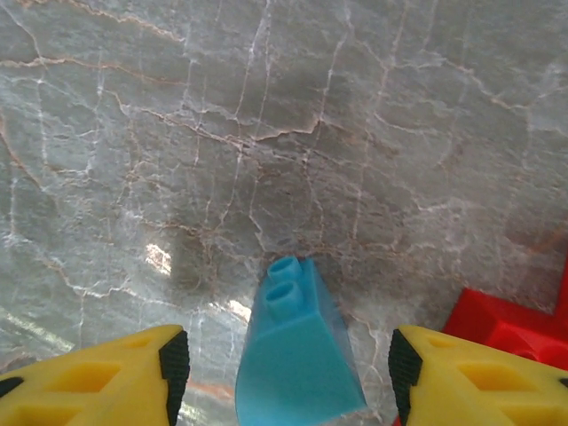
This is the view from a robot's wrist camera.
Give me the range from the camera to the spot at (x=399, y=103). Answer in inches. Approximately 3.7 in.
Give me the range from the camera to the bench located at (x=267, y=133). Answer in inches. Approximately 3.8 in.
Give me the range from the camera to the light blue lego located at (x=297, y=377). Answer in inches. Approximately 3.1 in.
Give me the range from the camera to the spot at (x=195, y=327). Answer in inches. Approximately 4.5 in.
